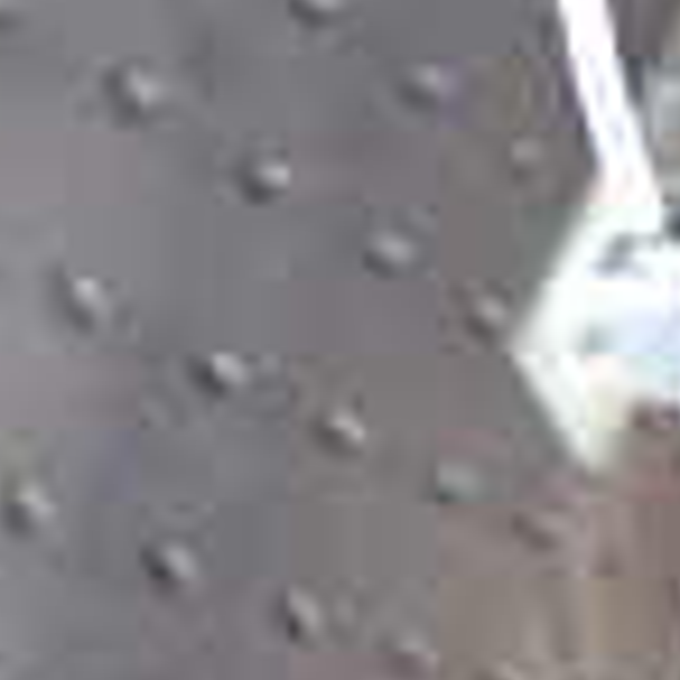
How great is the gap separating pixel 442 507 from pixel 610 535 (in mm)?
46

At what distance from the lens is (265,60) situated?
0.510 feet

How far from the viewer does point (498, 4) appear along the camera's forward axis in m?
0.180

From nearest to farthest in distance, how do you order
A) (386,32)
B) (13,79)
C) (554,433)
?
1. (13,79)
2. (386,32)
3. (554,433)

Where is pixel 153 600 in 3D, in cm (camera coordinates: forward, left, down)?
(14.9, 2.9, 3.0)

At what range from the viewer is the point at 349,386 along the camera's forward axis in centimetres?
16.6

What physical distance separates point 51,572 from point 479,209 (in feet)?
0.298

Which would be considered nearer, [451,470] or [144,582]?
[144,582]

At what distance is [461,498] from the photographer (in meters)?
0.180

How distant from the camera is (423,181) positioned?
0.173 meters

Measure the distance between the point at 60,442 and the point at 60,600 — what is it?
0.059ft

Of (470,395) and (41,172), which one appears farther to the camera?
(470,395)

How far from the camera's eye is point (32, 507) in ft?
0.456

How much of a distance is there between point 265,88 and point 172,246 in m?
0.025

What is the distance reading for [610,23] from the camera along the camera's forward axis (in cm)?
19.6

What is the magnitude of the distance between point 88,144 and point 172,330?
0.082ft

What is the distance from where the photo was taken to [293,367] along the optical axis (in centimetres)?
16.0

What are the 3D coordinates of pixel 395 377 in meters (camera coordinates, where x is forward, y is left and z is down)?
(0.171, -0.010, 0.005)

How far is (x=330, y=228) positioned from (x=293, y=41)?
2.4 centimetres

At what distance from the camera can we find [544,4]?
0.190 metres

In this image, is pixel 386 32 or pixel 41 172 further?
pixel 386 32

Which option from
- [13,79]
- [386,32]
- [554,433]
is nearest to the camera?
[13,79]

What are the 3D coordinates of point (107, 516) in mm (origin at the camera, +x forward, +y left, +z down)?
(145, 35, 20)
